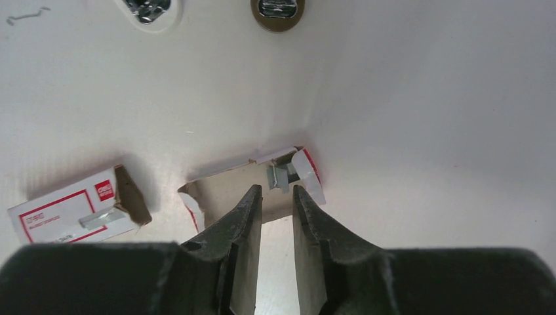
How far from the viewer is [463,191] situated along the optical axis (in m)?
0.185

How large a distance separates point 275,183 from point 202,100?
0.065 m

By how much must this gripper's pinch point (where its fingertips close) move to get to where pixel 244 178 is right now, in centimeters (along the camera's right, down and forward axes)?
(-2.0, -0.4, 2.3)

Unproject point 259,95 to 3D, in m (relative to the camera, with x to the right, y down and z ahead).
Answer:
(-0.012, -0.035, 0.159)

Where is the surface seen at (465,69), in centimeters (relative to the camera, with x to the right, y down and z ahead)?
(10.7, -5.1, 16.1)

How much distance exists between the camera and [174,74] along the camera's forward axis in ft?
0.504

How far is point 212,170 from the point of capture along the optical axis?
171mm

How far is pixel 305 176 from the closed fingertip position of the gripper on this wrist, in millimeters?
27

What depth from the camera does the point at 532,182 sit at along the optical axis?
0.612 feet

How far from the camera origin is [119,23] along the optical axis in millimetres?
145

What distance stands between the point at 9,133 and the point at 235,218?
155 millimetres

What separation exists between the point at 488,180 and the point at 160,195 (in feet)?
0.695

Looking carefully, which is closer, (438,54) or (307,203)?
(307,203)

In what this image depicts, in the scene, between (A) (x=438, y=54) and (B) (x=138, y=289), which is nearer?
(B) (x=138, y=289)

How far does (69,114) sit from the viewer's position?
157mm

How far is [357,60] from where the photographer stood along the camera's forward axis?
157 millimetres

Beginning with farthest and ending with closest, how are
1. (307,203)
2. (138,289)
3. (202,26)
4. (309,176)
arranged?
1. (309,176)
2. (202,26)
3. (307,203)
4. (138,289)

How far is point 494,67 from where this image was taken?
162 millimetres

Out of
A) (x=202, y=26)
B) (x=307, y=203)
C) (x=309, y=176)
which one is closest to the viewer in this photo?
(x=307, y=203)

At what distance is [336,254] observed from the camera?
0.065 metres

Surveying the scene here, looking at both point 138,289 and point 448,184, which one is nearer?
point 138,289

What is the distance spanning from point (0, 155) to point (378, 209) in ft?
0.757

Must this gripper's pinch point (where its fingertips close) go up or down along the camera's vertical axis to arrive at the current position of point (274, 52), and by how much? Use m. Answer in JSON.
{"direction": "up", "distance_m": 0.074}

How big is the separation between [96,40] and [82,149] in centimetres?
6.2

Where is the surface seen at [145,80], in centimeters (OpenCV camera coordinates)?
(-7.4, -4.2, 15.3)

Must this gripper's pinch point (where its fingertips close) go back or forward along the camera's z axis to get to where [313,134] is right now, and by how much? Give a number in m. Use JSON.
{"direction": "forward", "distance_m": 0.018}

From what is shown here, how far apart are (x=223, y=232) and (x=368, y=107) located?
0.118 m
